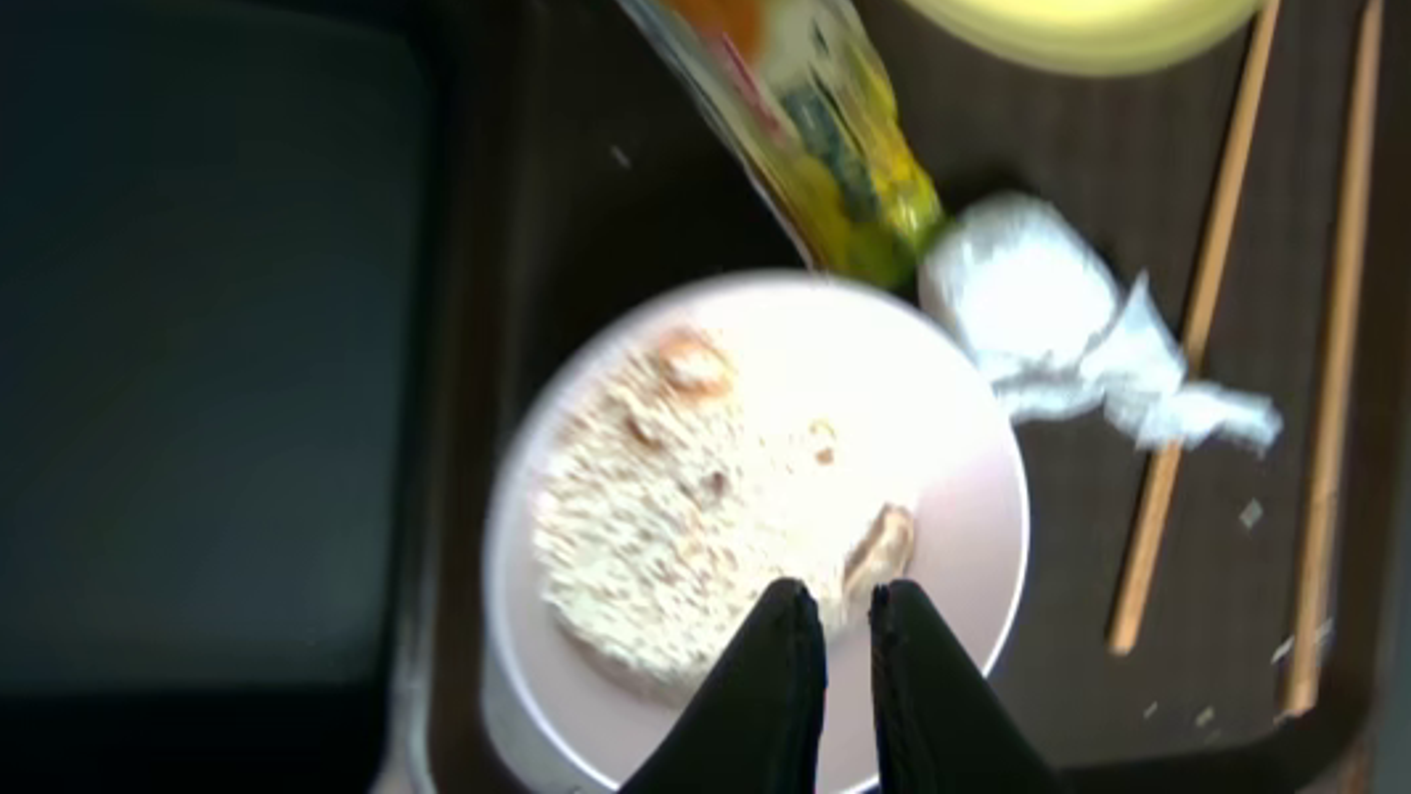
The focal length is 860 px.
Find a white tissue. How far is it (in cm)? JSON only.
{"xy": [1073, 348], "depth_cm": 23.4}
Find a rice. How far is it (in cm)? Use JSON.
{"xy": [713, 493], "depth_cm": 21.3}
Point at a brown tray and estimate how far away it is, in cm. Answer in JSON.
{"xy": [607, 202], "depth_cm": 21.6}
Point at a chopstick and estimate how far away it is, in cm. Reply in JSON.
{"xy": [1362, 120], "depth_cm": 28.5}
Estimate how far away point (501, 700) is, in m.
0.213
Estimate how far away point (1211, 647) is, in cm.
27.7
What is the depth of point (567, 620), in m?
0.194
